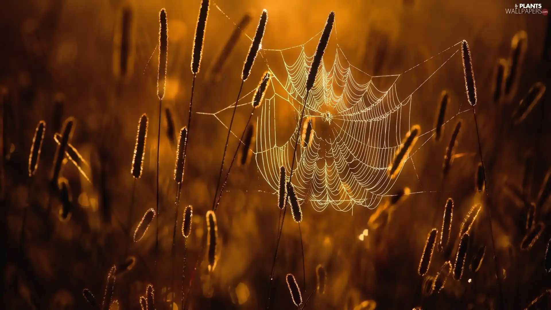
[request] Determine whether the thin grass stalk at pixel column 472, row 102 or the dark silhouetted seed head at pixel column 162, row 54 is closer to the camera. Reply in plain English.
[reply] Comparing how far the thin grass stalk at pixel column 472, row 102 and the dark silhouetted seed head at pixel column 162, row 54 are from the camera, the nearer is the dark silhouetted seed head.
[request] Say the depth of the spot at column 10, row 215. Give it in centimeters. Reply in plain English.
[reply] The camera is separated from the spot at column 10, row 215 by 40.4cm.
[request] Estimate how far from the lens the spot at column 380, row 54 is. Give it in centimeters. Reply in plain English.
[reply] The distance between the lens and the spot at column 380, row 54 is 49.2cm.
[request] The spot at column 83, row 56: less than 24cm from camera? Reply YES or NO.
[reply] NO
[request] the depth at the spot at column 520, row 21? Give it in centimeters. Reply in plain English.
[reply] The spot at column 520, row 21 sits 50.7cm from the camera.
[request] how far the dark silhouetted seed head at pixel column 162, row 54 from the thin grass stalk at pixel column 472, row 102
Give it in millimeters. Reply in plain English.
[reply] The 3D distance between the dark silhouetted seed head at pixel column 162, row 54 and the thin grass stalk at pixel column 472, row 102 comes to 255mm.
